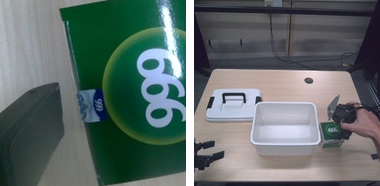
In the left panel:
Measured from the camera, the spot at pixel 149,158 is 11.5 centimetres away.
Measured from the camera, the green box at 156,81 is 10.8 centimetres away.
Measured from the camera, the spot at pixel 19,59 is 19.4 centimetres away.
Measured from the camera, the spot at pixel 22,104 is 8.5 centimetres away.
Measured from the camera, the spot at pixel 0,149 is 6.8 centimetres away.
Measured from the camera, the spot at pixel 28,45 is 19.1 centimetres away.
